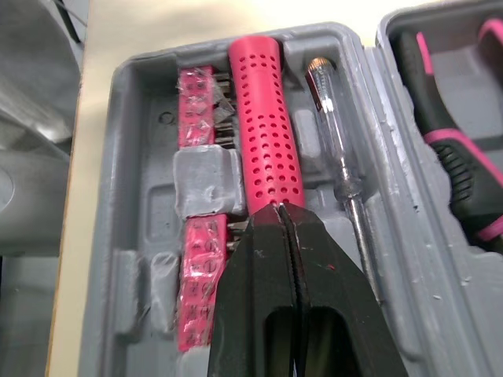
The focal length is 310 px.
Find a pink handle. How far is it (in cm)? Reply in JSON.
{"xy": [263, 133], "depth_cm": 12.5}
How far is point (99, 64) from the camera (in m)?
0.190
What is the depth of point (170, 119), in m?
0.154
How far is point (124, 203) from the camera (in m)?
0.134
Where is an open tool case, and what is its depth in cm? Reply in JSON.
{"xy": [107, 196], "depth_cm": 12.9}
